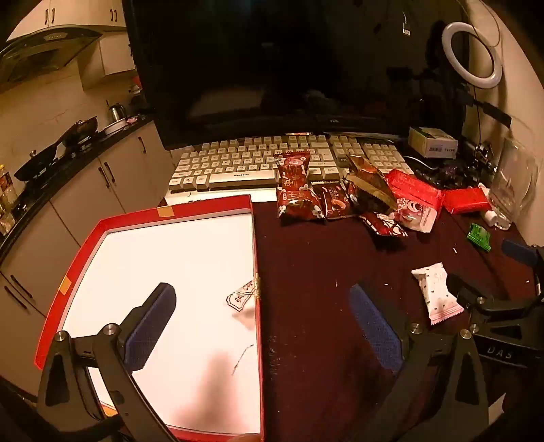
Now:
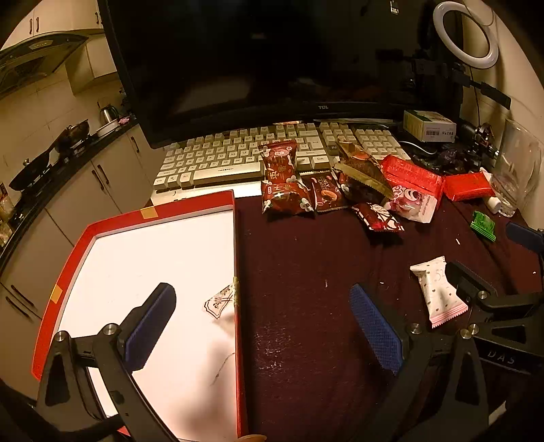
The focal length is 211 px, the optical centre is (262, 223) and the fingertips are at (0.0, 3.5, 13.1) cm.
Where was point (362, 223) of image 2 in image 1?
[369, 230]
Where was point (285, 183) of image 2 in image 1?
[298, 190]
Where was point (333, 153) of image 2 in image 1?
[343, 165]
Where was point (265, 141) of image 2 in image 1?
[278, 150]
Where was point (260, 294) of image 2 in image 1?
[274, 293]
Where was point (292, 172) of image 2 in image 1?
[305, 181]
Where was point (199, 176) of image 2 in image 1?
[215, 180]
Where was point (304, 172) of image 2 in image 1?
[316, 182]
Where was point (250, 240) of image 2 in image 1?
[265, 242]
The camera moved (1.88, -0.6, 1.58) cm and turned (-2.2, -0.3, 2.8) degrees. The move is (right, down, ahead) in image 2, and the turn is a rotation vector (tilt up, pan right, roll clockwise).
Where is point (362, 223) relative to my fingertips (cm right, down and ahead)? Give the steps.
Same point in image 1: (369, 230)
Lens distortion: small
Without the rotation = (369, 230) rotated by (2.2, 0.3, -2.8) degrees = (370, 217)
Parallax in x = 370 - 362 = 8 px, too small to triangulate
Estimated depth ~ 21.7 cm
Right of the camera ~ 11.2 cm
Down from the camera ~ 0.0 cm
Offset = (right, down, depth) - fingertips = (11.2, 0.0, 21.7) - (0.0, 3.5, 13.1) = (11.2, -3.5, 8.6) cm
If I closed now, would that point be between the fingertips? no
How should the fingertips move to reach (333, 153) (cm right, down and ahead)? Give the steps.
Same point in image 1: (343, 165)
Lens distortion: small
Without the rotation = (343, 165) rotated by (2.2, 0.3, -2.8) degrees = (342, 152)
Parallax in x = 342 - 333 = 9 px, too small to triangulate
Estimated depth ~ 30.5 cm
Right of the camera ~ 11.3 cm
Down from the camera ~ -11.0 cm
Offset = (right, down, depth) - fingertips = (11.3, -11.0, 30.5) - (0.0, 3.5, 13.1) = (11.3, -14.5, 17.4) cm
If I closed now, would that point be between the fingertips? no
